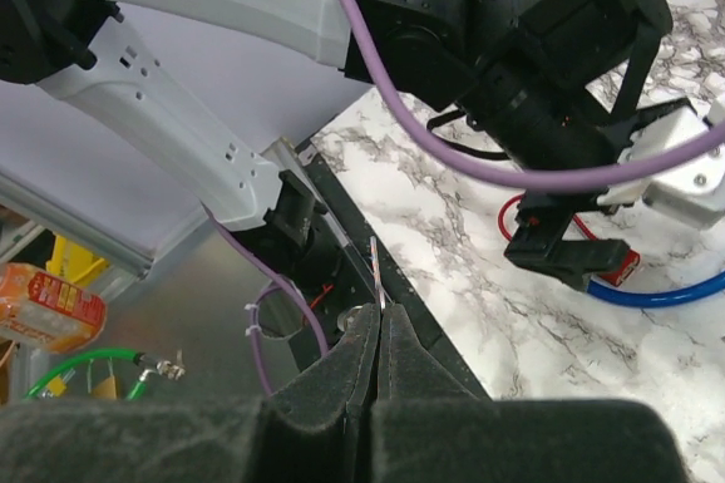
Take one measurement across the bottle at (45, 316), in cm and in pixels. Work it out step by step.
Actual size ≈ 10.2 cm
Edges: (36, 346), (58, 277)
Size in the image = √((58 - 36)² + (346 - 277)²) = 72 px
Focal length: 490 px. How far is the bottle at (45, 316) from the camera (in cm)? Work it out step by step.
Depth = focal length · actual size / size in the image = 490 · 10.2 / 72 = 69.4 cm
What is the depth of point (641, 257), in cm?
43.4
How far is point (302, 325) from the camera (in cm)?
56.8
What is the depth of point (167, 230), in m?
0.781
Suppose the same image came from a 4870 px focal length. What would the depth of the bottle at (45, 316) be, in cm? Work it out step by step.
Depth = focal length · actual size / size in the image = 4870 · 10.2 / 72 = 689.9 cm
